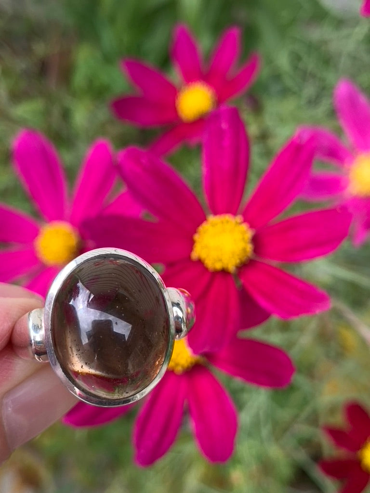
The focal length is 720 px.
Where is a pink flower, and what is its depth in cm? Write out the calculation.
Position in the image: (229, 232)
Endpoints: (120, 153), (327, 305)
Size in pixels = sqrt((327 - 120)^2 + (305 - 153)^2) = 257 px
Physical size: about 6.5 cm
Depth = focal length * physical size / size in pixels = 720 * 6.5 / 257 = 18.2 cm
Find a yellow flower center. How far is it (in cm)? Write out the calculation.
Position in the image: (222, 243)
Endpoints: (190, 255), (252, 231)
Size in pixels = sqrt((252 - 190)^2 + (255 - 231)^2) = 66 px
Physical size: about 1.7 cm
Depth = focal length * physical size / size in pixels = 720 * 1.7 / 66 = 18.5 cm
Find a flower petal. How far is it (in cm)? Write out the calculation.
Position in the image: (138, 237)
Endpoints: (81, 224), (191, 249)
Size in pixels = sqrt((191 - 81)^2 + (249 - 224)^2) = 113 px
Physical size: about 2.8 cm
Depth = focal length * physical size / size in pixels = 720 * 2.8 / 113 = 17.8 cm
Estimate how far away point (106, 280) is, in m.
0.139
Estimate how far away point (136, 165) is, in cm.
17.7
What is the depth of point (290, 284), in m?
0.178
